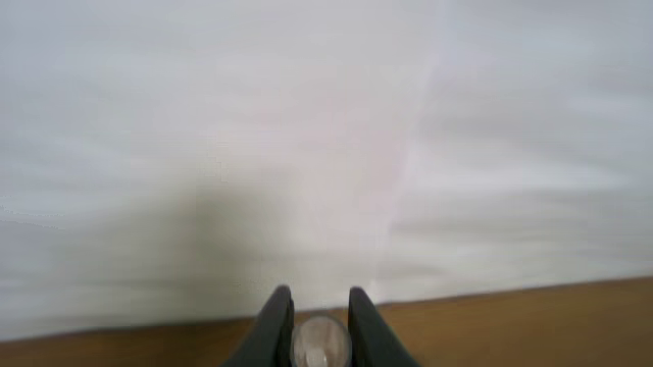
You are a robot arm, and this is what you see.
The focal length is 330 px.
### How far from point (178, 287) is point (239, 103)? Give it in centimeters. Answer in a sentence.
A straight line from point (239, 103) to point (178, 287) would be 27 cm long.

### Let me know the depth of the white backdrop at (327, 133). Give it in centimeters. Answer in a sentence.
The camera's distance to the white backdrop at (327, 133) comes out to 30 cm.

### What is the direct line distance between point (167, 219) and point (170, 260)? Give it in centimeters. Answer in a sentence.
Point (167, 219) and point (170, 260) sit about 7 cm from each other.

### Distance from the white backdrop at (327, 133) to point (378, 92)? Give it in centimeters. Answer in a sentence.
Between point (378, 92) and the white backdrop at (327, 133), the distance is 6 cm.

### Measure how far point (206, 267) and point (92, 299) are from each other. Give it in centimeters. Answer in a sentence.
Point (206, 267) and point (92, 299) sit about 15 cm from each other.

### From the camera, how far is point (239, 103)? Give it in centimeters. Answer in a sentence.
Measured from the camera, point (239, 103) is 27 cm away.

